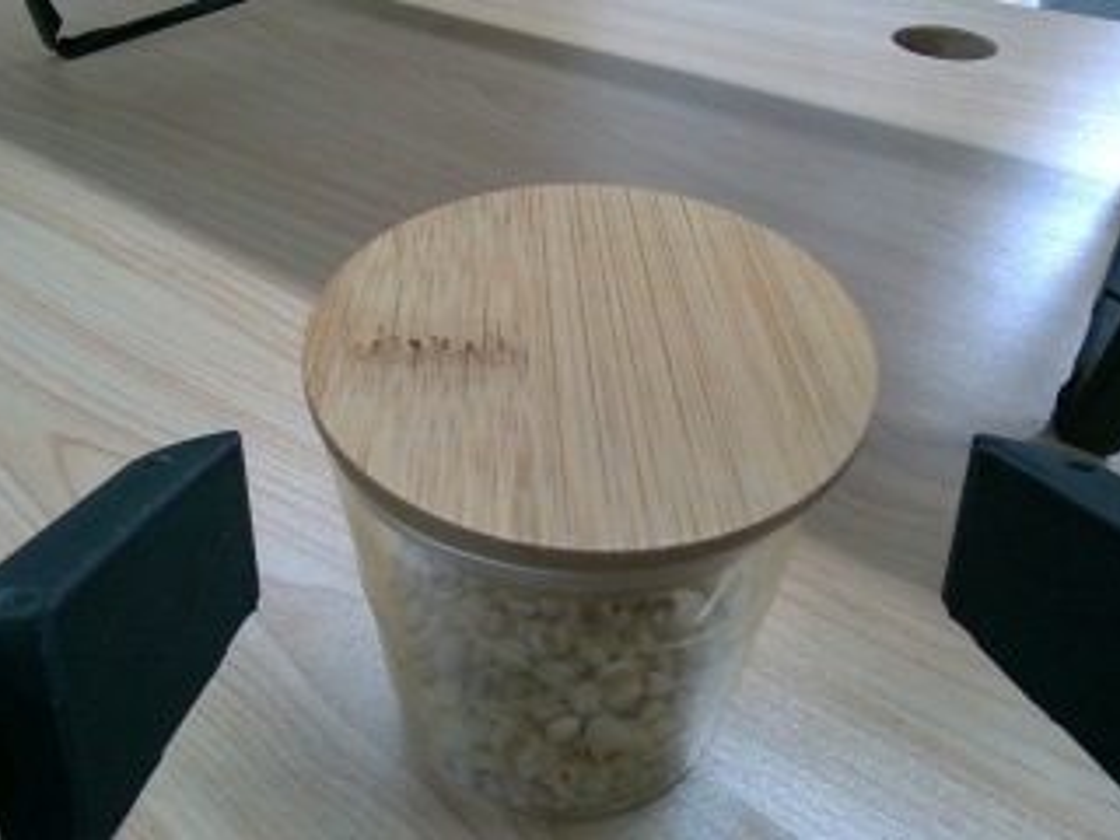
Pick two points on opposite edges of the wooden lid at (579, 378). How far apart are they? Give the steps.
True span ≈ 6.4 cm
Edges: (306, 378), (873, 378)
Span in pixels = 873 - 306 = 567 px
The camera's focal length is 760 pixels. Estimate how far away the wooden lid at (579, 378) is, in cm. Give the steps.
Depth = focal length * true span / span in pixels = 760 * 6.4 / 567 = 8.6 cm
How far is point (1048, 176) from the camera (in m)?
0.286
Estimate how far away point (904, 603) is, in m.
0.159
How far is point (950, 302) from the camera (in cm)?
23.1
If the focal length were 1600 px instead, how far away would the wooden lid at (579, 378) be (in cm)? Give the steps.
Depth = focal length * true span / span in pixels = 1600 * 6.4 / 567 = 18.1 cm
